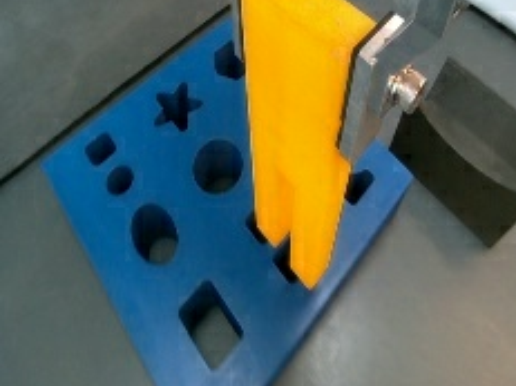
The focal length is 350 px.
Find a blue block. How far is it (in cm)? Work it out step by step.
Pixel: (168, 161)
Edges: (83, 129), (315, 317)
Size in the image = √((315 - 83)² + (317 - 129)²) = 299 px
Real size ≈ 23.5 cm
Distance = focal length · real size / size in the image = 350 · 23.5 / 299 = 27.5 cm
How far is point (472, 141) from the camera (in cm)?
37.8
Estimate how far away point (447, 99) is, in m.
0.389
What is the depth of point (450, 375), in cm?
27.9
